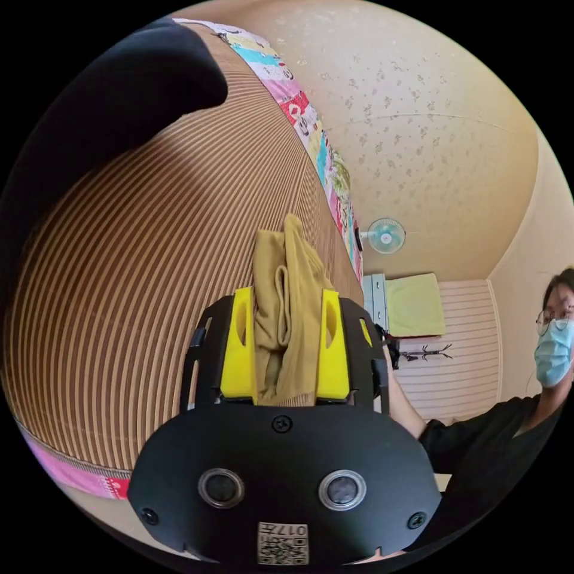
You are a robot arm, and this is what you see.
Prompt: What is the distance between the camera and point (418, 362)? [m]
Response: 1.813 m

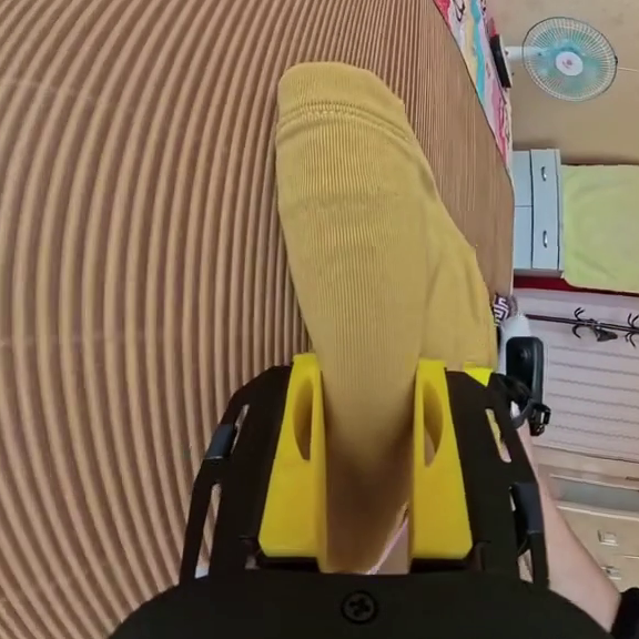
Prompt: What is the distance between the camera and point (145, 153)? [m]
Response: 0.096 m

